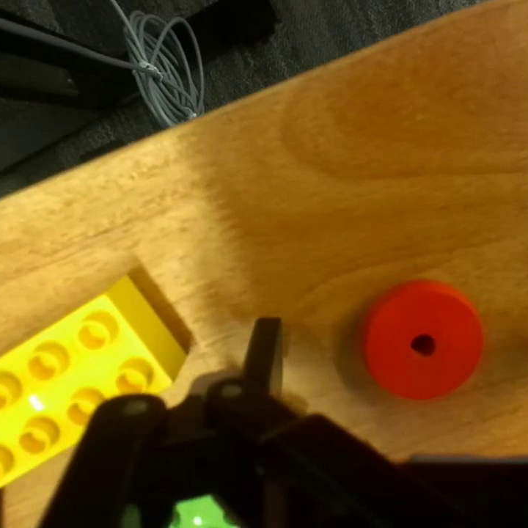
width of the orange disc @ column 425, row 314 = 3.5cm
the table @ column 325, row 139 camera distance = 15.0cm
